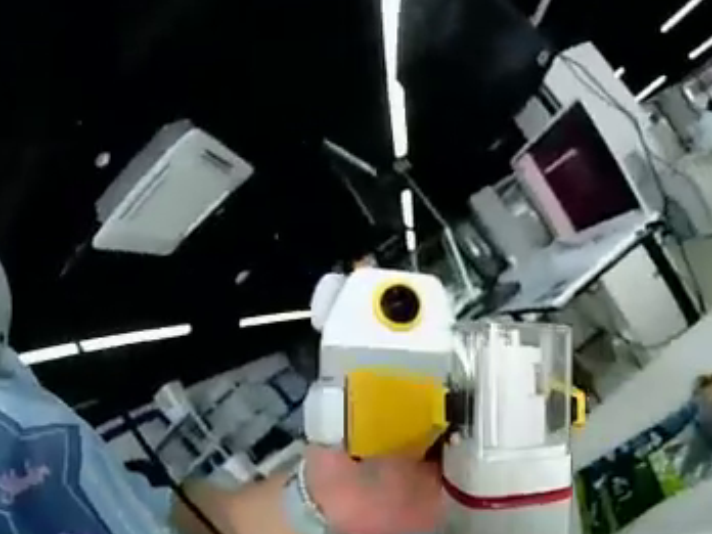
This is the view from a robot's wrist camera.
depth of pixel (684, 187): 2.788 m
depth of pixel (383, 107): 3.400 m
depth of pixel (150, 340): 4.000 m
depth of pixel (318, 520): 0.227 m
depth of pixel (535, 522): 0.078 m
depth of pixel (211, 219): 3.356 m
